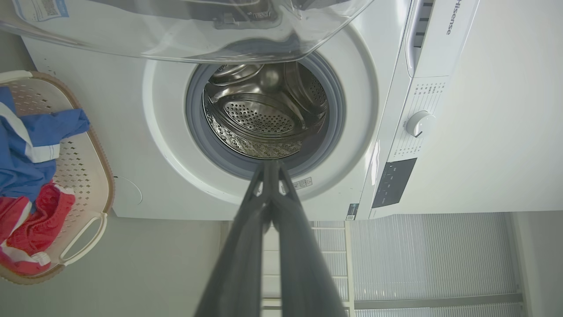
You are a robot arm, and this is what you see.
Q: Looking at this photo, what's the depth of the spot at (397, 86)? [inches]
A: around 16.9in
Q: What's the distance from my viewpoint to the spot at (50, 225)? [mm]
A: around 361mm
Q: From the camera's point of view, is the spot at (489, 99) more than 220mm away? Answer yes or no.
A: yes
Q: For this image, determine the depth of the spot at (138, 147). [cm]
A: around 49.6cm
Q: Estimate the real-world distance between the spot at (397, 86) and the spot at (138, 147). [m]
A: around 0.579m
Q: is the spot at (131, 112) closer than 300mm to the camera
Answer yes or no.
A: no
